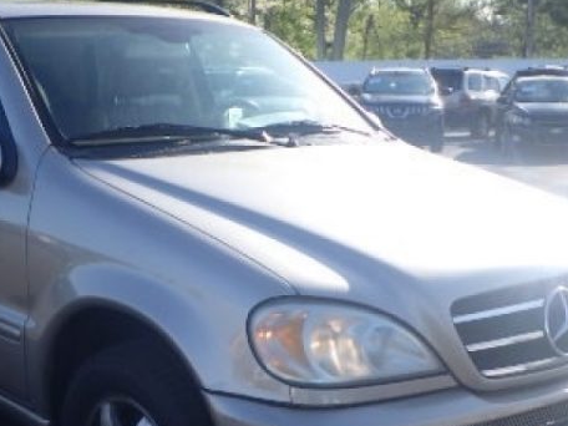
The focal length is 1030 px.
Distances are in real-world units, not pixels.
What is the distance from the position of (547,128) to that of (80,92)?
15.5m

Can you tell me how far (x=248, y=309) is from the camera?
9.13 ft

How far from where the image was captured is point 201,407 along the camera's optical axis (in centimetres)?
289

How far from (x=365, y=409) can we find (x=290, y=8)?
5454 centimetres

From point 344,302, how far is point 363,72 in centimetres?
3068

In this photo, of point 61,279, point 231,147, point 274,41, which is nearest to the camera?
point 61,279

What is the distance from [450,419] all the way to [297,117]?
1.98m

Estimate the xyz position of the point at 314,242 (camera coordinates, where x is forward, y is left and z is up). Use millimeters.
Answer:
(3027, -89, -87)

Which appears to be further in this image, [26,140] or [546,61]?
[546,61]

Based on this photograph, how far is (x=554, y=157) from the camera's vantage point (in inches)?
746

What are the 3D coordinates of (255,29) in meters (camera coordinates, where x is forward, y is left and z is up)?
(5.06, 0.14, 0.88)

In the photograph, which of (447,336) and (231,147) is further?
(231,147)

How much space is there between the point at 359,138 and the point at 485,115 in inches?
816

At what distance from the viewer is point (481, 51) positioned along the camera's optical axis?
66.8m

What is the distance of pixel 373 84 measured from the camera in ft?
67.4

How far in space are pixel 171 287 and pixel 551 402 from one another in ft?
3.80

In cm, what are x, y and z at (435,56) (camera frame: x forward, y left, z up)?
(6788, -971, 1001)

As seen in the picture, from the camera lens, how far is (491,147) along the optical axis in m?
22.5

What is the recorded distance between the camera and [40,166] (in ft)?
11.7

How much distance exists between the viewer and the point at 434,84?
2094 centimetres

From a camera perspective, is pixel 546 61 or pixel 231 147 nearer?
pixel 231 147

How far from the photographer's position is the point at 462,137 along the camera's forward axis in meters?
26.0

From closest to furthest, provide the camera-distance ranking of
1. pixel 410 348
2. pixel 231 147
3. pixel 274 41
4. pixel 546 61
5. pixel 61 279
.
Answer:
pixel 410 348, pixel 61 279, pixel 231 147, pixel 274 41, pixel 546 61
